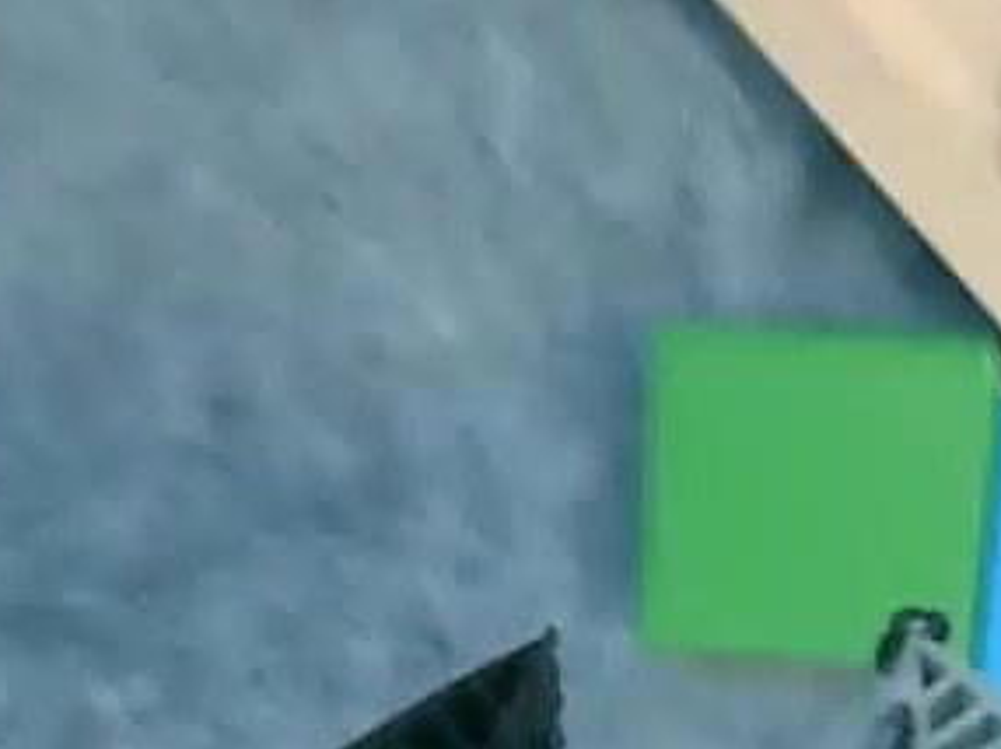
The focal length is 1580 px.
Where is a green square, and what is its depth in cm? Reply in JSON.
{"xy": [820, 463], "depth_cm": 16.4}
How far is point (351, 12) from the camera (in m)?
0.170
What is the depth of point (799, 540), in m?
0.166
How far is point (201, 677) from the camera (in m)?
0.187
